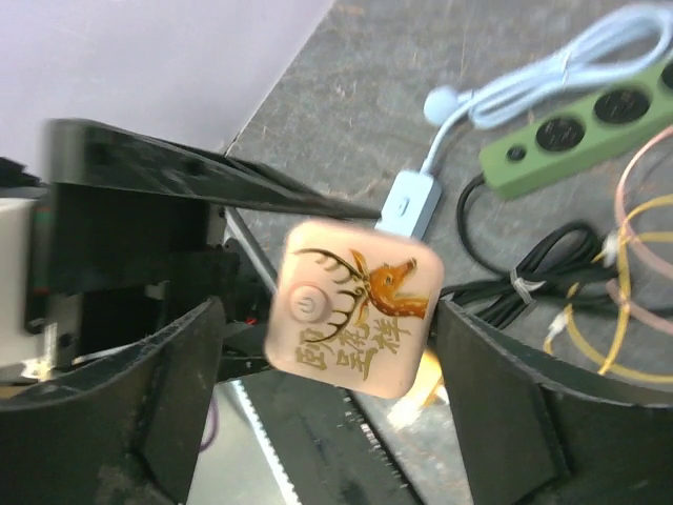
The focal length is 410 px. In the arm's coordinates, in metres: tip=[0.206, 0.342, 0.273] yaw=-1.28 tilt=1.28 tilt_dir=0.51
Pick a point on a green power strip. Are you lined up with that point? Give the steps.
Green power strip: at (613, 120)
Where the gripper would land if it went straight down: (329, 310)
Gap right in the picture ≈ 0.112 m
Gap up in the picture ≈ 0.170 m
Picture right, in the arm's axes = (cos(yaw), sin(yaw)) = (cos(-1.28), sin(-1.28)) = (0.287, -0.958)
Picture up, in the arm's axes = (-sin(yaw), cos(yaw)) = (0.958, 0.287)
Move = gap right × picture right + gap up × picture up = 0.112 × (0.287, -0.958) + 0.170 × (0.958, 0.287) = (0.195, -0.059) m
Goal = tip + move = (0.206, 0.342) + (0.195, -0.059) = (0.401, 0.283) m
Distance to move = √(0.195² + (-0.059)²) = 0.204 m
Lined up (within 0.02 m)? 0.204 ≥ 0.02, so no
